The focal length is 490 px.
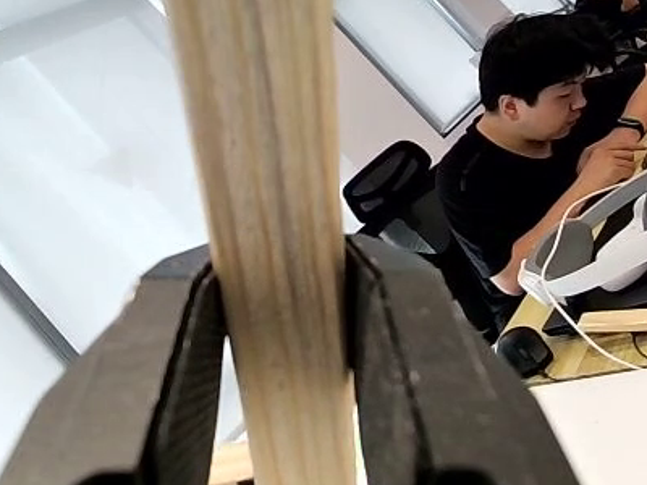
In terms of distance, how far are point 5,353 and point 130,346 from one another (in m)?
1.569

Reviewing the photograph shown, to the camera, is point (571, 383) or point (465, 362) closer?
point (465, 362)

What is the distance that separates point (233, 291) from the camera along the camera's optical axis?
0.284 ft

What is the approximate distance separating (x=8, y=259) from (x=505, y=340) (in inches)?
55.85

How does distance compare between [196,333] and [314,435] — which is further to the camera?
[314,435]

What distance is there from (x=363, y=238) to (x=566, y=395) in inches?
21.86

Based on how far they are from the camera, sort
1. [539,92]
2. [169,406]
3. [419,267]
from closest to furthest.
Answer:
[169,406]
[419,267]
[539,92]

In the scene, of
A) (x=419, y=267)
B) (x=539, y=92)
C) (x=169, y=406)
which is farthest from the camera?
(x=539, y=92)

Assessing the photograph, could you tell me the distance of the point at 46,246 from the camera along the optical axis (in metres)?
1.498

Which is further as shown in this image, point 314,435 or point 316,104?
point 314,435

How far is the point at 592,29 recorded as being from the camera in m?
0.974

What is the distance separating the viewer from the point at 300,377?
9.2 cm

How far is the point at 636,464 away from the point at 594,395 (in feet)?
0.355

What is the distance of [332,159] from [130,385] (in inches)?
1.79

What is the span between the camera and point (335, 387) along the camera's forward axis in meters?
0.094

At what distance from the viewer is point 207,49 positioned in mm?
71

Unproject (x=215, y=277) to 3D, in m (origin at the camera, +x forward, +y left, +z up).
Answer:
(0.087, 0.019, -0.006)

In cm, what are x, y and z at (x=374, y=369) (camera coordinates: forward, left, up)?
(7.6, -0.8, -1.9)

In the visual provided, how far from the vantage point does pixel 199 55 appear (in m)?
0.071

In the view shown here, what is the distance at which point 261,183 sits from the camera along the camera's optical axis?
0.080m

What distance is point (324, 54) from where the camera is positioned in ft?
0.239

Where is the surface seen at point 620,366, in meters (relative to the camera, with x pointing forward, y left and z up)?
(0.547, -0.310, -0.129)

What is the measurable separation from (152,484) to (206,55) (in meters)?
0.058
